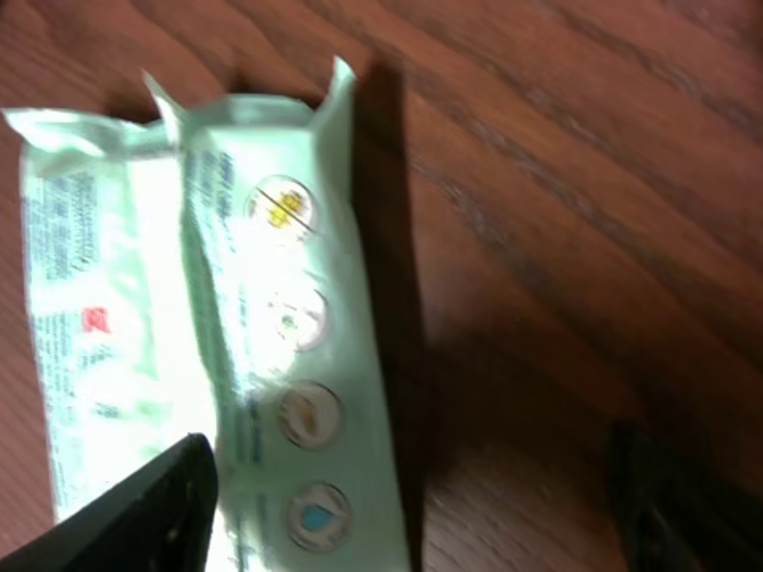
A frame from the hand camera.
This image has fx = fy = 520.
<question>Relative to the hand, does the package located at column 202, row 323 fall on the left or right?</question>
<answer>left</answer>
